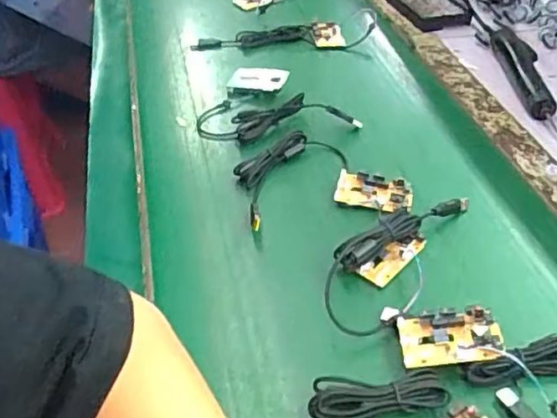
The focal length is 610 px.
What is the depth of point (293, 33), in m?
0.918
